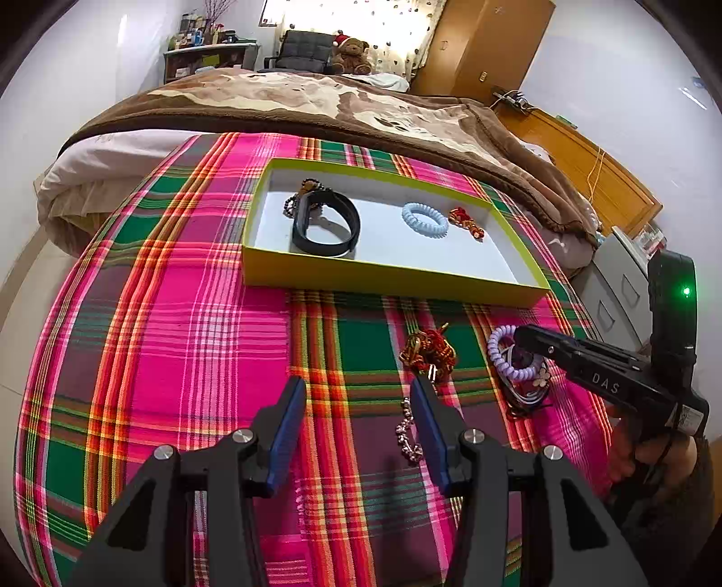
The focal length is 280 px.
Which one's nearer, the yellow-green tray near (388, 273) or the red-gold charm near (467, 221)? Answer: The yellow-green tray
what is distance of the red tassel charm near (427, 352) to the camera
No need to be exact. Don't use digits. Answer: Seventeen centimetres
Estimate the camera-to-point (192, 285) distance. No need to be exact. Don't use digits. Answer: Seventeen centimetres
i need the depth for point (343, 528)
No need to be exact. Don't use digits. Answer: Eleven centimetres
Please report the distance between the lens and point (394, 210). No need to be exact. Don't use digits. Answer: Twenty-eight centimetres
